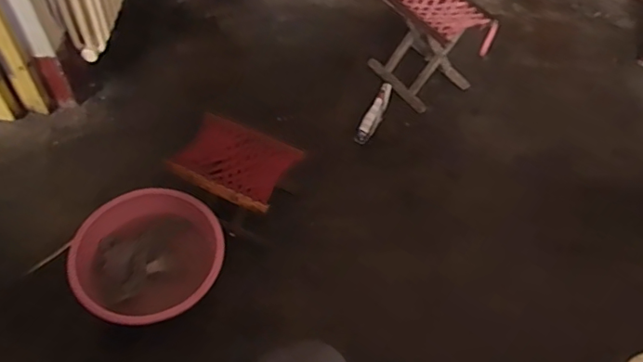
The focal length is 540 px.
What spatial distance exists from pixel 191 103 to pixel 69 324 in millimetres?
790

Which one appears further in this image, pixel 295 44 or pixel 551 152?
pixel 295 44

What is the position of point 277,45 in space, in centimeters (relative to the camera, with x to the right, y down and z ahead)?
(-16.1, -49.3, 197.0)

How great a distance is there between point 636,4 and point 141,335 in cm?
226.0

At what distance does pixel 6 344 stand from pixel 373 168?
3.435ft

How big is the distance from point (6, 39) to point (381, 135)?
1105 millimetres

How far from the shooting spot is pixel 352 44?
204.2 cm

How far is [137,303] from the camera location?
1281 mm

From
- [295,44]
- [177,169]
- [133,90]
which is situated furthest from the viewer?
[295,44]

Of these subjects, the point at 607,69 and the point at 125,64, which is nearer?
the point at 125,64

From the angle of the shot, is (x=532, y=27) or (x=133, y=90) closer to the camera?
(x=133, y=90)

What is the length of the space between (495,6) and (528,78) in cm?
35.4

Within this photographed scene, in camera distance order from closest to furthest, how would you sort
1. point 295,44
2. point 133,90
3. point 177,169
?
point 177,169
point 133,90
point 295,44

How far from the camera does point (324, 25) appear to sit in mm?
2091

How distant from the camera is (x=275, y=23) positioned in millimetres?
2064

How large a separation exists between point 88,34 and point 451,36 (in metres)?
1.093

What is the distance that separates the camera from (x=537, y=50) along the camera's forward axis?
2030 mm

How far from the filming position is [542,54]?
6.656ft

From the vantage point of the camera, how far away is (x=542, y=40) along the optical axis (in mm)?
2045

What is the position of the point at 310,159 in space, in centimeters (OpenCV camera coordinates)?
(-3.2, -6.6, 163.6)

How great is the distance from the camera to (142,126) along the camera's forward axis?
1.689m

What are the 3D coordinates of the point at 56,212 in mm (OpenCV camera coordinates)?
(-710, 83, 1447)

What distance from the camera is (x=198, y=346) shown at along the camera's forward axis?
1.478 m
